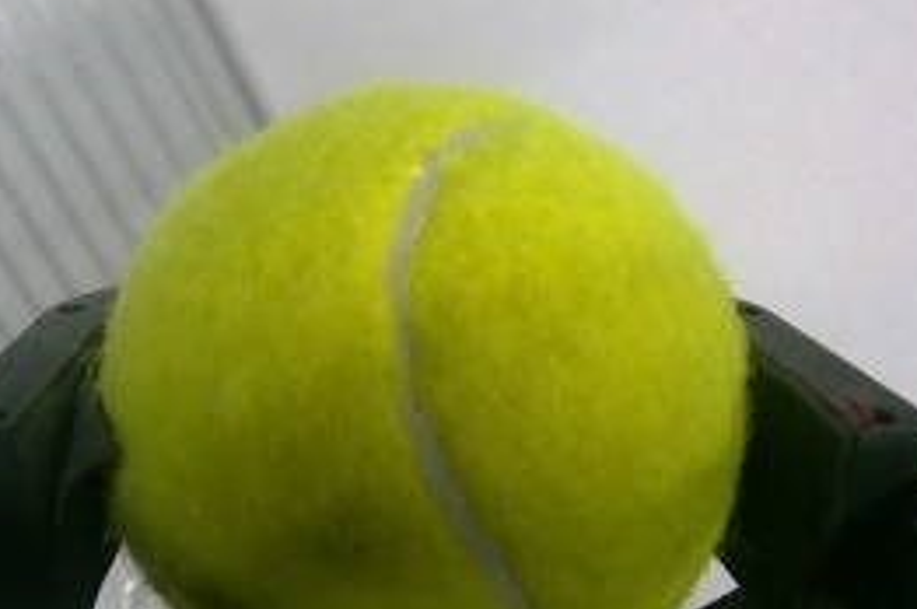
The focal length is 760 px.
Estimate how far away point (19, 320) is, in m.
0.20
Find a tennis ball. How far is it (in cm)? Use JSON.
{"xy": [421, 369], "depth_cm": 6.4}
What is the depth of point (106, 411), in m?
0.08
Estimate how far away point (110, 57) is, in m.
0.19
